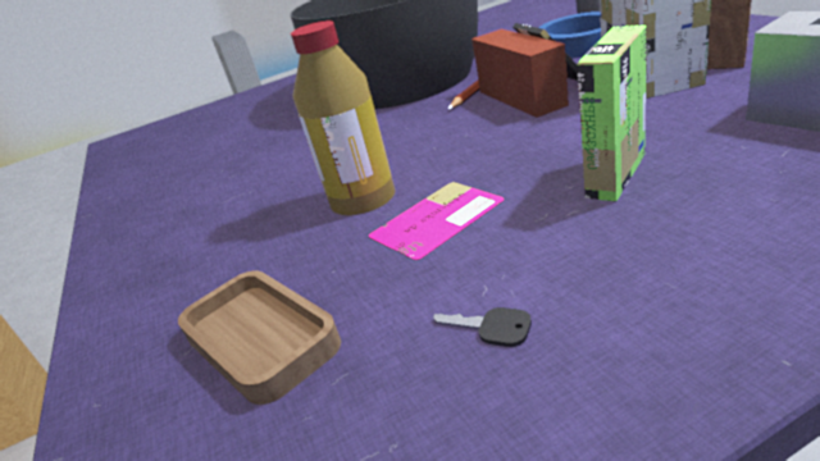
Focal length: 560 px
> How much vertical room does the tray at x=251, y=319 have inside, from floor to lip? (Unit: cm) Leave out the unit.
1.0
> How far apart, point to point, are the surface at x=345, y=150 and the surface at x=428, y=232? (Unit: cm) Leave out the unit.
8.4
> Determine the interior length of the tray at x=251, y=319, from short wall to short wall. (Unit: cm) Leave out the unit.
9.0
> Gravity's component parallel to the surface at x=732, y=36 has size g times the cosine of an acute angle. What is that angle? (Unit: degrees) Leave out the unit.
0
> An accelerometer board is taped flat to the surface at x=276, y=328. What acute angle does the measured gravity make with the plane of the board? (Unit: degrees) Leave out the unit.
90
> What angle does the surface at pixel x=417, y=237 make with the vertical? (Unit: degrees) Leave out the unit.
90
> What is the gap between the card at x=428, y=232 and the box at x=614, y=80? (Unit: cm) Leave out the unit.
5.6
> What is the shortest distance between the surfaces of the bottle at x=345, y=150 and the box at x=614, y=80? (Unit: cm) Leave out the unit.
14.5
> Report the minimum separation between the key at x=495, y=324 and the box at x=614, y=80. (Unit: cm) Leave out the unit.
11.9
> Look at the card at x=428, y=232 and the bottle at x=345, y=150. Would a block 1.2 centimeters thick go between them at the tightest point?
Yes
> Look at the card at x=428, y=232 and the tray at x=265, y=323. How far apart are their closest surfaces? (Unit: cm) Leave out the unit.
7.3
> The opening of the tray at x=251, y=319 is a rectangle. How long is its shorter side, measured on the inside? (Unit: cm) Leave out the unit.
4.8
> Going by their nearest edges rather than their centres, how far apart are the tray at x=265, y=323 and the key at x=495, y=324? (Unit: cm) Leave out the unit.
5.3
